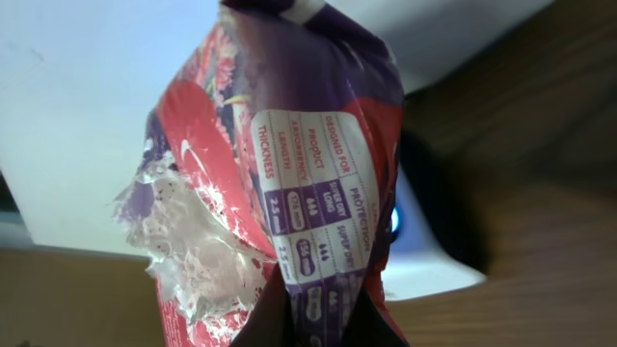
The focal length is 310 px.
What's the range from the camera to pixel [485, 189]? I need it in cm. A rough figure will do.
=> Looks like 21cm.
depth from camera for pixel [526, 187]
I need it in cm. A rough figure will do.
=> Roughly 19cm from the viewpoint.
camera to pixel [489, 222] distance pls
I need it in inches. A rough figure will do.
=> I'd say 8in.
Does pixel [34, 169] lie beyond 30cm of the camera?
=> yep
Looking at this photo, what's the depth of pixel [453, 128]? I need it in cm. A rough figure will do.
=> That's 24cm.
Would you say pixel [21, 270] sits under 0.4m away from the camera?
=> nope
